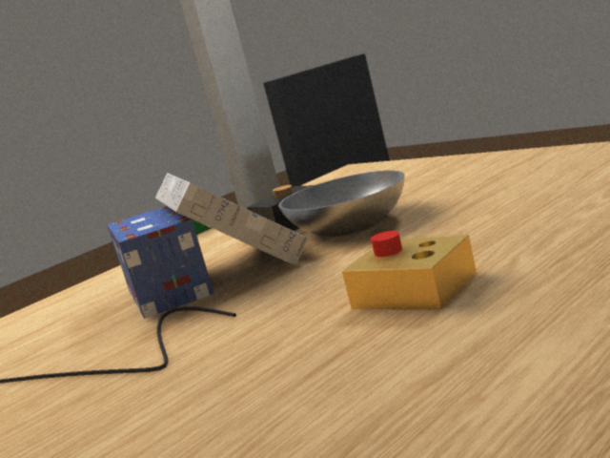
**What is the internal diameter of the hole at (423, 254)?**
~1.9 centimetres.

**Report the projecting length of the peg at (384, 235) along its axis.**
~1.4 centimetres.

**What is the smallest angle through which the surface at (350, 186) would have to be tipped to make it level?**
~65°.

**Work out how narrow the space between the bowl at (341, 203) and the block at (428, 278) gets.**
~13.6 centimetres.

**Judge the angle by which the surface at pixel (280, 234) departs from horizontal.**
~90°.

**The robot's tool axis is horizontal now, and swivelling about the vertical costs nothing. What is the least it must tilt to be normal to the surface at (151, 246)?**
~0°.

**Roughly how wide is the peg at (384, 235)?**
~2.4 centimetres.

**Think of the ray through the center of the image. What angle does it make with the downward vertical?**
~76°.

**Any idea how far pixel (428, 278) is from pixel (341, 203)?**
~24.4 centimetres.

